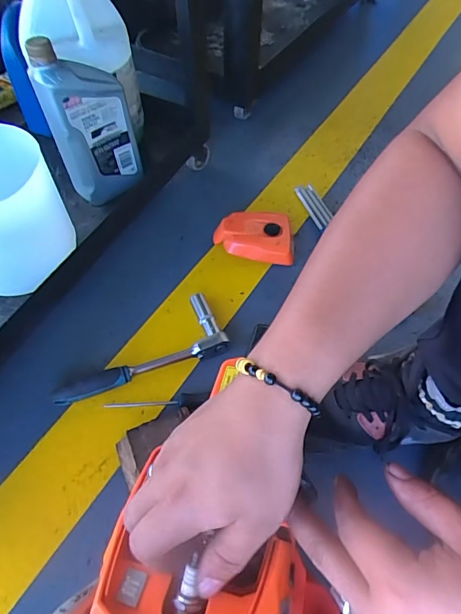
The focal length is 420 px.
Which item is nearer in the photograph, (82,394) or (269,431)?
(269,431)

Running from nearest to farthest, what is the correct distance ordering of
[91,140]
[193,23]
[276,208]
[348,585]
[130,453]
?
1. [348,585]
2. [130,453]
3. [91,140]
4. [276,208]
5. [193,23]

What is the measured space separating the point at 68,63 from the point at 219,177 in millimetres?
341

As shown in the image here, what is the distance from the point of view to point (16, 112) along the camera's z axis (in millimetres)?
795

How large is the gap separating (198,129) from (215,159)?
6.6 centimetres

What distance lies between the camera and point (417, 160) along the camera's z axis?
0.936 ft

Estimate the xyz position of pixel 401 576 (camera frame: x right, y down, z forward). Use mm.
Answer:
(85, 135, 211)

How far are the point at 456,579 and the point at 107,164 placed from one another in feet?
2.038

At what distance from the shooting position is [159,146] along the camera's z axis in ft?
2.374

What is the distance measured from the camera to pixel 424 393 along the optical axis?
45.4 cm

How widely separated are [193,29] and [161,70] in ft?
0.598

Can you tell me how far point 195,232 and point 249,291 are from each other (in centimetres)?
16.3

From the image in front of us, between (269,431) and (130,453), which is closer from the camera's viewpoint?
(269,431)

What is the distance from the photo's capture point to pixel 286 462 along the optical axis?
0.803ft

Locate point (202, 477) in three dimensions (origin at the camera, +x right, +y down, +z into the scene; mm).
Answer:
(-16, 97, 240)

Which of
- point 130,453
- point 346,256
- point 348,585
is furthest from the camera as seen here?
point 130,453

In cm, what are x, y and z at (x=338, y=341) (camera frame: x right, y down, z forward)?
(6.7, 2.2, 26.1)

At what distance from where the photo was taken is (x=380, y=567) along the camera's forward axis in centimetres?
21.8

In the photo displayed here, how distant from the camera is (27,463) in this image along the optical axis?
1.653ft

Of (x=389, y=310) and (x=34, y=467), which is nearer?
(x=389, y=310)

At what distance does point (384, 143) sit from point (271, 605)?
863mm

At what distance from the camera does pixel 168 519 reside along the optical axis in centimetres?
24.2

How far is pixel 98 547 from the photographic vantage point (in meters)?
0.460
